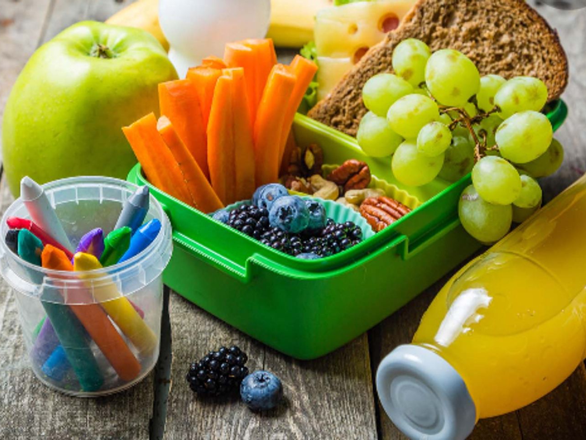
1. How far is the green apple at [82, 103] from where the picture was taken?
56.0 centimetres
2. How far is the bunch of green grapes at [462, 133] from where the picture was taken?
54.4 centimetres
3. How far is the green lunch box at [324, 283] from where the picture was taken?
48.4 centimetres
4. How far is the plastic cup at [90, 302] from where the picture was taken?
46.5 centimetres
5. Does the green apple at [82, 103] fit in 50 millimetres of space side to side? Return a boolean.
false
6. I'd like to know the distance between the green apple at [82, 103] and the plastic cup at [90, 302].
12.5 centimetres
